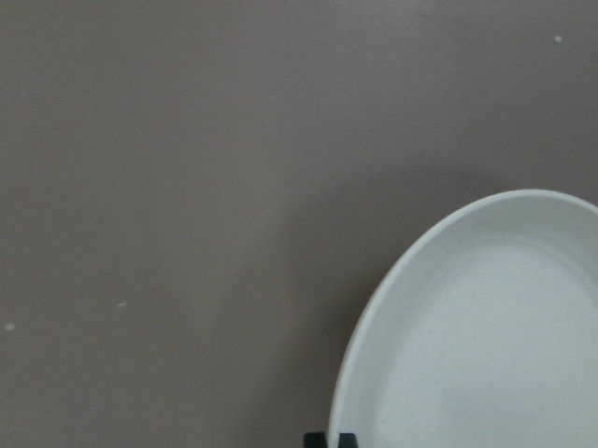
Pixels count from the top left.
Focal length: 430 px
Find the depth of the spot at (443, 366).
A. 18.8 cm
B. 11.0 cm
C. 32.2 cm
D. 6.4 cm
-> A
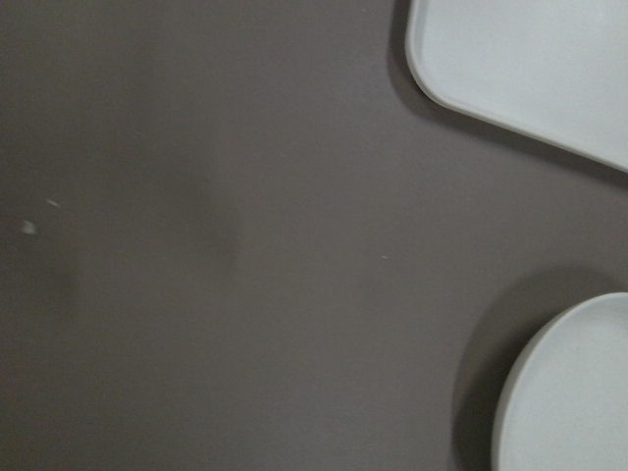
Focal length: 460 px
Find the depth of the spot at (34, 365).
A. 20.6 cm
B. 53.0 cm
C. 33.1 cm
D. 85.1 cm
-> A
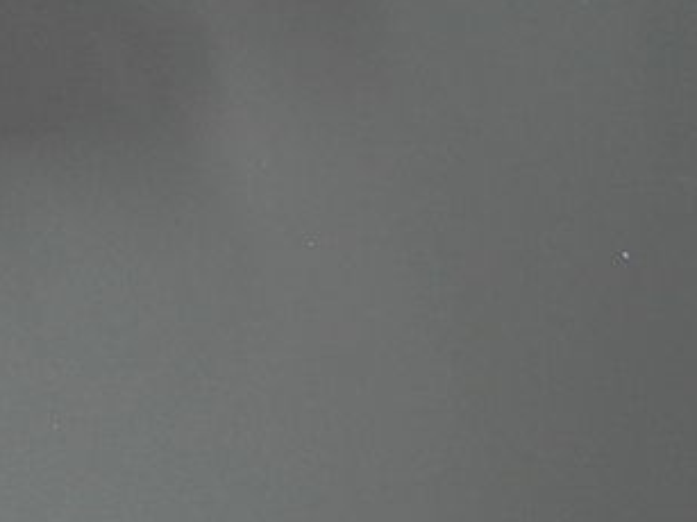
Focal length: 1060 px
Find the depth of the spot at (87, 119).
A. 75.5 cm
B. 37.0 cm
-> B
